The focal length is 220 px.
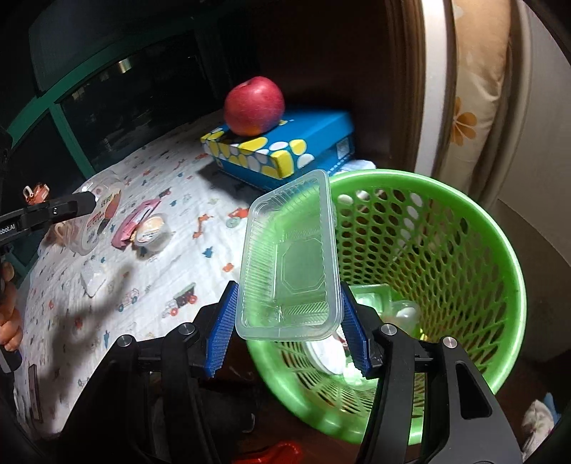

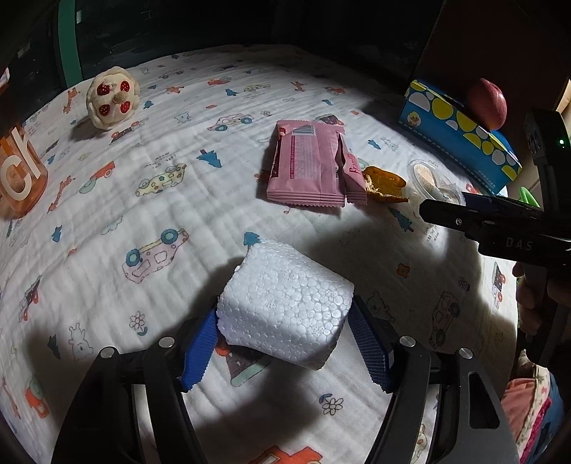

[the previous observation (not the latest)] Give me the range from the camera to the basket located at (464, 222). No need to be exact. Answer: Roughly 19 centimetres.
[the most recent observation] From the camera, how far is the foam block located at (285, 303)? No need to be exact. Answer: Roughly 10 centimetres.
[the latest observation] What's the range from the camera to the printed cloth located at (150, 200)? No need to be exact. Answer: Roughly 15 centimetres.
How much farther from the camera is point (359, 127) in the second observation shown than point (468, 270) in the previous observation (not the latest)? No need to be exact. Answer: 6 centimetres.
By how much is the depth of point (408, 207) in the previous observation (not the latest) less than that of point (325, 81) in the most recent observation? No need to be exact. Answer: 9 centimetres.
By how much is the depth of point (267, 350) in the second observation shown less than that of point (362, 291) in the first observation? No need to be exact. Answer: 27 centimetres.
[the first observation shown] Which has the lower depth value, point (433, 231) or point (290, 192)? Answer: Point (290, 192).
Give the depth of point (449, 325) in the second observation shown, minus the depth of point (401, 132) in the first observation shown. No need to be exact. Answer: -13 centimetres.
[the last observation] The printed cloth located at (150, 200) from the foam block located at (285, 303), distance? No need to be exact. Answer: Roughly 13 centimetres.
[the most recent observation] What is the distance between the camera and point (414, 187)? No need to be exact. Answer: Roughly 17 centimetres.
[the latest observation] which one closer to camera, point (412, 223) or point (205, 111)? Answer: Point (412, 223).
